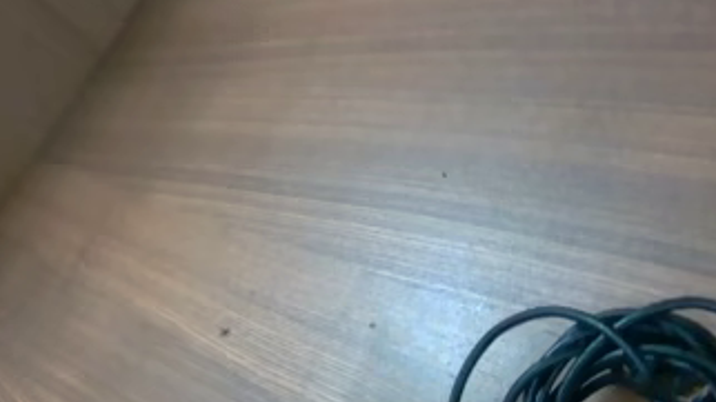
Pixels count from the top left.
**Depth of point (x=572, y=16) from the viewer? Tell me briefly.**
Roughly 50.1 cm from the viewpoint.

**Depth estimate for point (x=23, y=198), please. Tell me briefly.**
Roughly 88.5 cm.

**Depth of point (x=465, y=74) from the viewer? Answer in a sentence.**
It's about 53.3 cm away.

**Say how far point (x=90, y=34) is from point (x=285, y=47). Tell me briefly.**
roughly 39.4 cm

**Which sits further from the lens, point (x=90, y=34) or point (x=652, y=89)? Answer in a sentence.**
Point (x=90, y=34) is the more distant one.

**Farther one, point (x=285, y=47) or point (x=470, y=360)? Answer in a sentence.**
It's point (x=285, y=47).

